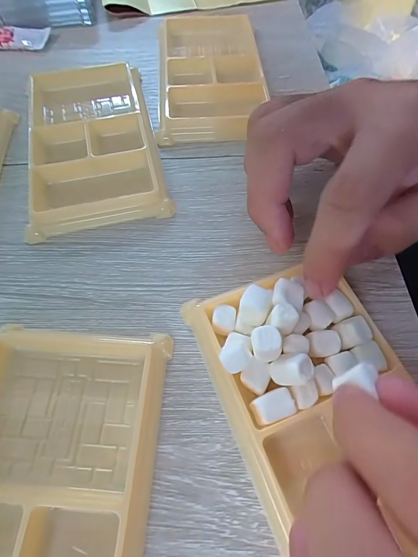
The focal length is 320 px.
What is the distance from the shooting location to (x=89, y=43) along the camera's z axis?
267 mm

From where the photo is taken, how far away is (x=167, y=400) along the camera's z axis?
0.453 feet

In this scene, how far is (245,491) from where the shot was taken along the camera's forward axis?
12.3 centimetres

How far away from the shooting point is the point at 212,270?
0.166 metres

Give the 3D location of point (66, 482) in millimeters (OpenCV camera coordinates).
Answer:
(-54, 78, 123)

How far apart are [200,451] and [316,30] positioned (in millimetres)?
538

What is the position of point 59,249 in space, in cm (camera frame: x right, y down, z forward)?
(-8.0, -1.5, 17.2)

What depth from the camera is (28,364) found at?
14.4 cm

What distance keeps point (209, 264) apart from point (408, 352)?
0.334 feet

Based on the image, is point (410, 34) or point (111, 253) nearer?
point (111, 253)

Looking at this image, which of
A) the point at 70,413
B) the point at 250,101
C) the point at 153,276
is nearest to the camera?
the point at 70,413

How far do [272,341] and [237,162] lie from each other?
122mm

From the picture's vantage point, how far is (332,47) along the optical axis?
46.4 cm

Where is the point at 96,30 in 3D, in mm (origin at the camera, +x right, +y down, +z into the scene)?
(-97, -214, 278)

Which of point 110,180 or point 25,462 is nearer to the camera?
point 25,462

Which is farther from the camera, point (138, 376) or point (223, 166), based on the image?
point (223, 166)

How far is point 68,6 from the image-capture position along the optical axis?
265 millimetres

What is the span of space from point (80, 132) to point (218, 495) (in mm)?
210

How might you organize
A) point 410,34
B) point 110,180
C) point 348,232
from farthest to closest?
1. point 410,34
2. point 110,180
3. point 348,232

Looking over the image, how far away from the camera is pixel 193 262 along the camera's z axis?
168mm

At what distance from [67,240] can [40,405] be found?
0.084 meters

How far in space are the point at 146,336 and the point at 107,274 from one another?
40mm

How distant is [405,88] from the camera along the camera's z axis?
0.116 metres
